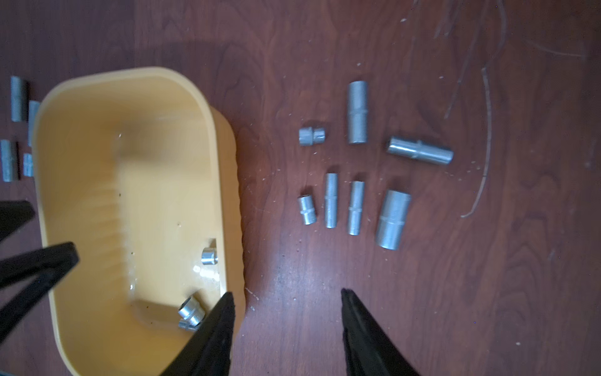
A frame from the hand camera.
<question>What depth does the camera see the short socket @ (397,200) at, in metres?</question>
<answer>0.171</answer>
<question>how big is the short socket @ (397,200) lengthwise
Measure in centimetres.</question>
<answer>4.6</answer>
